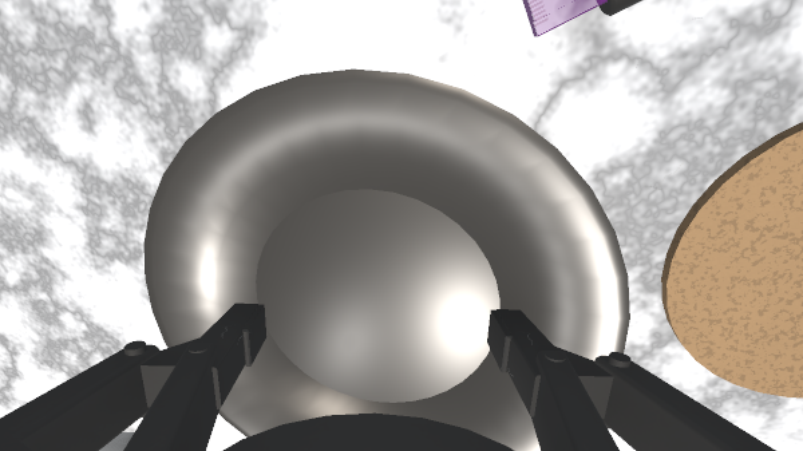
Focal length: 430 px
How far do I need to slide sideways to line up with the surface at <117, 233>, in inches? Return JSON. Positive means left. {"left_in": 4}
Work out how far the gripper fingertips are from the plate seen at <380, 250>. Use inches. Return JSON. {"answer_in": 1}
